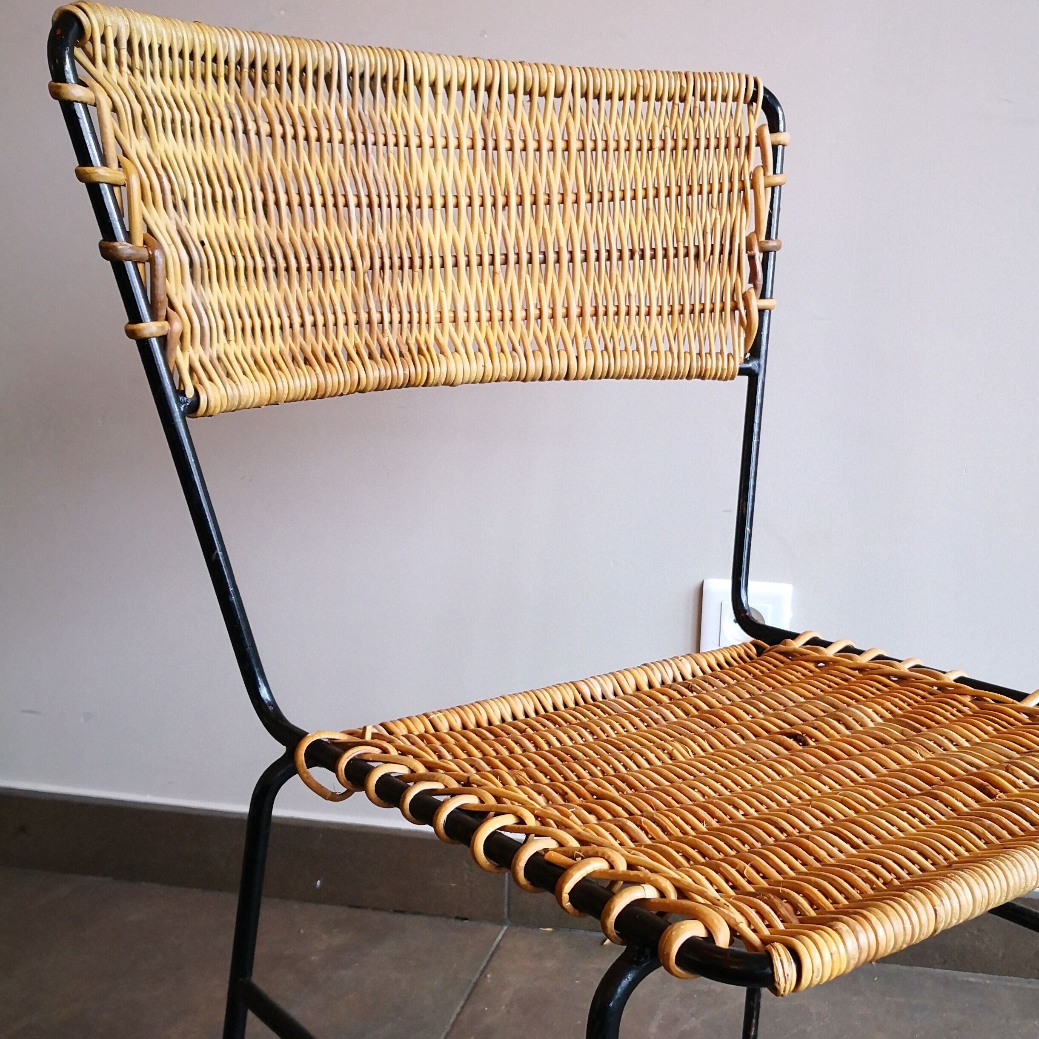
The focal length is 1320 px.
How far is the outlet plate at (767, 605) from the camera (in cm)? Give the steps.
Endpoints: (700, 615), (791, 615)
Real span: about 8.4 cm
Span in the image = 791 - 700 = 91 px
Depth = focal length * real span / span in the image = 1320 * 8.4 / 91 = 121.8 cm
